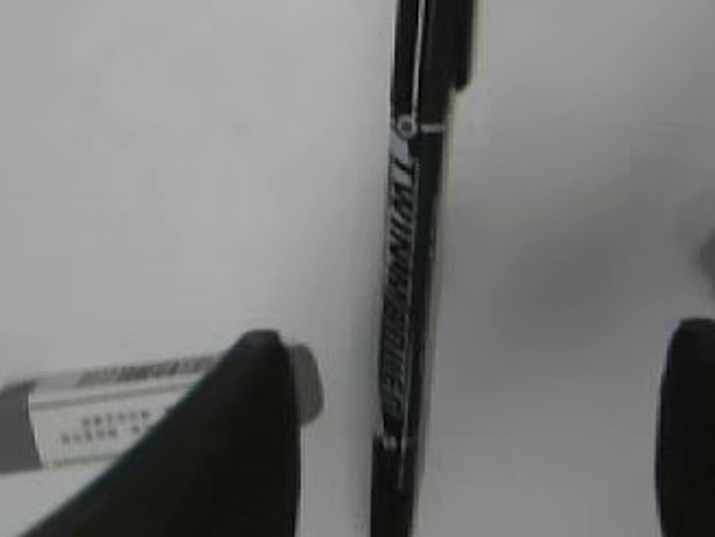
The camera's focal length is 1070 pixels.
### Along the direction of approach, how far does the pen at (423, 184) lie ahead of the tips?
3.4 in

